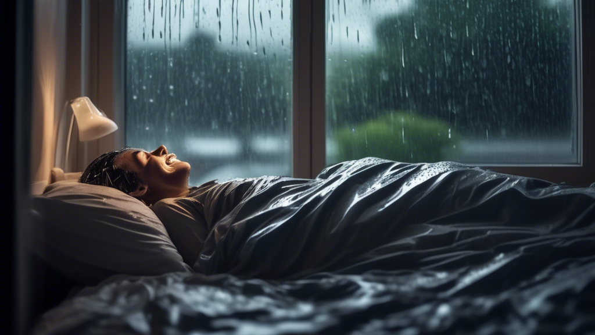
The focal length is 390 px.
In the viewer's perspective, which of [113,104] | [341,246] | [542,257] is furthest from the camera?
[113,104]

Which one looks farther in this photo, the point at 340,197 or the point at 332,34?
the point at 332,34

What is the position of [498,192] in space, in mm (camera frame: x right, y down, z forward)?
(443, 54, 850)

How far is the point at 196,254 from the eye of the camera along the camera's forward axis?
936mm

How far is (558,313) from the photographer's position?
44 centimetres

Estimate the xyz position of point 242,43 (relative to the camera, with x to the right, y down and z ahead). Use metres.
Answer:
(-0.27, -0.60, 1.86)

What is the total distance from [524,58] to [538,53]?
0.24ft

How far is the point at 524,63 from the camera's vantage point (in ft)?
6.28

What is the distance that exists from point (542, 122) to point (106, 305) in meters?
2.08

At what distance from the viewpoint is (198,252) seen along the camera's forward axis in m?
0.94

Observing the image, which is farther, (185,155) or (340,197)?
(185,155)

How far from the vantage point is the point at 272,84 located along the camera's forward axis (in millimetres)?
1867

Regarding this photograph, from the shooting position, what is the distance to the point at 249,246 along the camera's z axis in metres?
0.82

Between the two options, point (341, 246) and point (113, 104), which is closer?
point (341, 246)

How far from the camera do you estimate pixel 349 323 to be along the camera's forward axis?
0.46 metres

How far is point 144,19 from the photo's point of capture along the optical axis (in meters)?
1.82

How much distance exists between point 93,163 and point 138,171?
0.15m

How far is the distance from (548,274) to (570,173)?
164 centimetres

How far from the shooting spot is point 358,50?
6.20ft

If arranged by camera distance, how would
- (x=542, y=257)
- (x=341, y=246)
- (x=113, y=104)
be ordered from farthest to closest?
(x=113, y=104) → (x=341, y=246) → (x=542, y=257)

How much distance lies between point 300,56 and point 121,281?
1407mm

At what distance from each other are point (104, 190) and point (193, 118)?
903 mm

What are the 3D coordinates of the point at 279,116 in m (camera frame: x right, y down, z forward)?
(-0.09, -0.25, 1.87)
